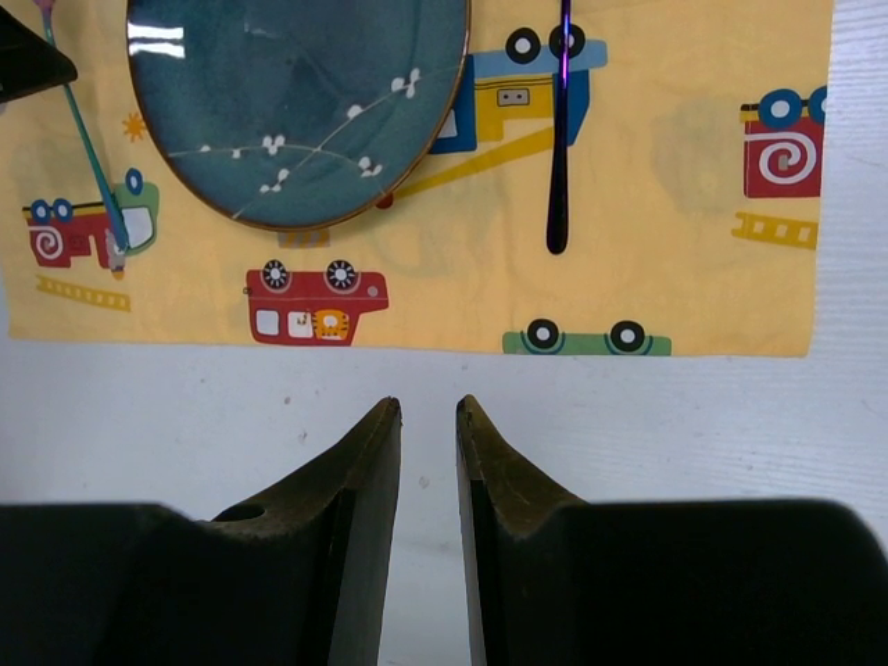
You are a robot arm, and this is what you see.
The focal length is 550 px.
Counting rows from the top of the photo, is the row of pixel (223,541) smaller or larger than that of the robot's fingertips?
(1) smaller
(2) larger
2
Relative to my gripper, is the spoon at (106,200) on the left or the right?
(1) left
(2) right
1
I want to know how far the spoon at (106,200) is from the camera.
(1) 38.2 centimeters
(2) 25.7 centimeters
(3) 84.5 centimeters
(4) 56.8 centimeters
1
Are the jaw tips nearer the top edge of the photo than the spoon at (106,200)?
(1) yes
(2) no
2
